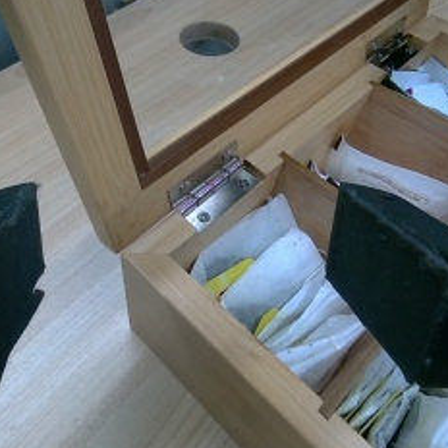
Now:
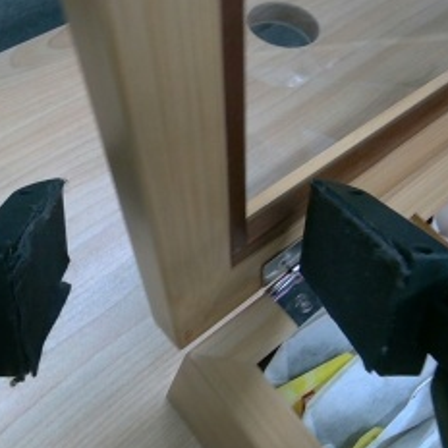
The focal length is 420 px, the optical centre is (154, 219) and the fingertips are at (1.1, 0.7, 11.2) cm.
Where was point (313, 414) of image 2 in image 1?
[226, 302]
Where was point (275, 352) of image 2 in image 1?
[194, 262]
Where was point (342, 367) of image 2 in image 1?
[247, 268]
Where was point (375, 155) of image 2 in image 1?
[242, 112]
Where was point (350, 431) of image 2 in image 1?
[257, 315]
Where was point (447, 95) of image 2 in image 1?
[297, 67]
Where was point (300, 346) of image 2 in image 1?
[213, 256]
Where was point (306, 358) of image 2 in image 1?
[218, 265]
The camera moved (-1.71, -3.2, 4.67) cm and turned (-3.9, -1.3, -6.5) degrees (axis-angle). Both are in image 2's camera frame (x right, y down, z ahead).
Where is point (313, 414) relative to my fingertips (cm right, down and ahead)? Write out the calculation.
Same point in image 1: (226, 302)
Lens distortion: small
With the camera's turn undone = (226, 302) rotated by (3.9, 1.3, 6.5) degrees = (227, 281)
Shift in y = 281 - 414 = -133 px
Pixels from centre = 281 - 219 = 62 px
Depth = (focal length × move down - pixels from centre × move ahead) / shift = (420 × (-3.2) - 62 × 4.67) / (-133) = (-1344 - 289.54) / (-133) = -1633.54 / (-133) = 12.3 cm
Right of the camera = (x - centre x) × depth / focal length = (313 - 154) × 12.3 / 420 = 4.7 cm
Down from the camera = (y - centre y) × depth / focal length = (414 - 219) × 12.3 / 420 = 5.7 cm
From the fingertips = (right, down, depth) - fingertips = (4.7, 5.7, 12.3) - (1.1, 0.7, 11.2) = (3.6, 5.0, 1.1) cm
Between the fingers? no
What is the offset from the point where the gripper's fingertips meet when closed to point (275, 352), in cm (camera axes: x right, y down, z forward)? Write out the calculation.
Same point in image 1: (194, 262)
Lens distortion: small
With the camera's turn undone = (194, 262) rotated by (3.9, 1.3, 6.5) degrees = (200, 238)
Shift in y = 238 - 352 = -114 px
Pixels from centre = 238 - 219 = 19 px
Depth = (focal length × move down - pixels from centre × move ahead) / shift = (420 × (-3.2) - 19 × 4.67) / (-114) = (-1344 - 88.73) / (-114) = -1432.73 / (-114) = 12.6 cm
Right of the camera = (x - centre x) × depth / focal length = (275 - 154) × 12.6 / 420 = 3.6 cm
Down from the camera = (y - centre y) × depth / focal length = (352 - 219) × 12.6 / 420 = 4.0 cm
From the fingertips = (right, down, depth) - fingertips = (3.6, 4.0, 12.6) - (1.1, 0.7, 11.2) = (2.5, 3.3, 1.4) cm
Between the fingers? no
